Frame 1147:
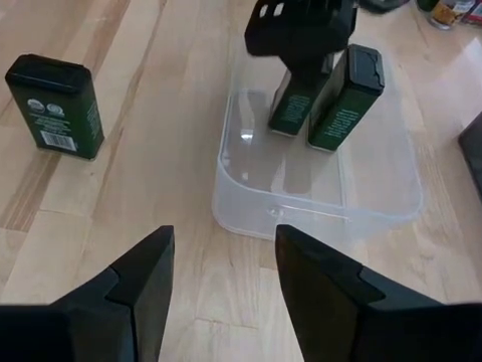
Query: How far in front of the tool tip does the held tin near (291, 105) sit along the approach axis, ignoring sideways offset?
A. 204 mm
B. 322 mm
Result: A
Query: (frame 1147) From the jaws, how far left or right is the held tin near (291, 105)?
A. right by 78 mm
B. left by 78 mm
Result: A
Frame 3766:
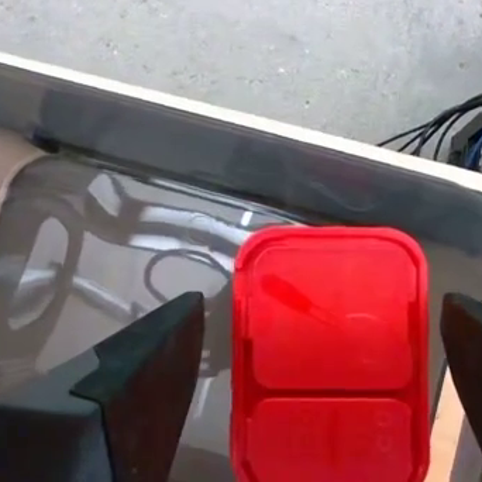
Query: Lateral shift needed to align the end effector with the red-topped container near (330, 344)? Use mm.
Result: right by 1 mm
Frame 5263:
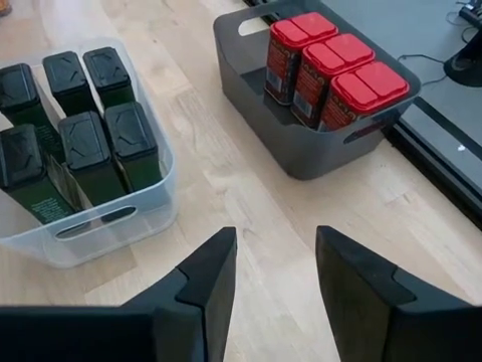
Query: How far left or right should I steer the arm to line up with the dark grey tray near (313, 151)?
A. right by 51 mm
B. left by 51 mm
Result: A
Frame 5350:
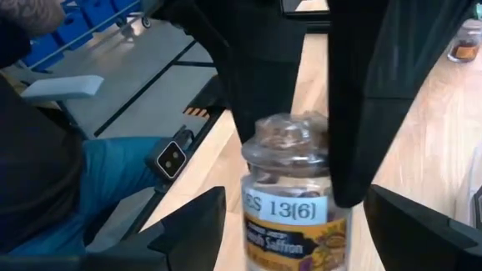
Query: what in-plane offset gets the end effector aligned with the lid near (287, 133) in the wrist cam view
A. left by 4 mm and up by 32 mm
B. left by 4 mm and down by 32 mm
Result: A
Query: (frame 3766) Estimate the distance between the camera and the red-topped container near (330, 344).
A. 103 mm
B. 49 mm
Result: A
